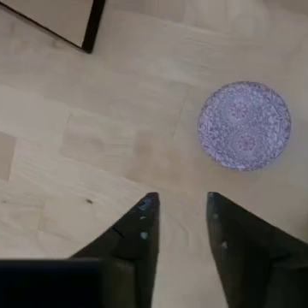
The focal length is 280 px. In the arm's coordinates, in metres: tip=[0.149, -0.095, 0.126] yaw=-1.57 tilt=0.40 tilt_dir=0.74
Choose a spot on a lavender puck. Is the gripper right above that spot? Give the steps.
Lavender puck: pixel (244, 126)
Where the gripper would land: (209, 167)
Gap right in the picture ≈ 0.026 m
Gap up in the picture ≈ 0.033 m
Picture right, in the arm's axes = (cos(yaw), sin(yaw)) = (cos(-1.57), sin(-1.57)) = (0.001, -1.000)
Picture up, in the arm's axes = (-sin(yaw), cos(yaw)) = (1.000, 0.001)
Move = gap right × picture right + gap up × picture up = 0.026 × (0.001, -1.000) + 0.033 × (1.000, 0.001) = (0.033, -0.026) m
New position = tip + move = (0.149, -0.095) + (0.033, -0.026) = (0.182, -0.121) m
Length of the move = √(0.033² + (-0.026)²) = 0.042 m
Lined up (within 0.02 m)? 0.042 ≥ 0.02, so no
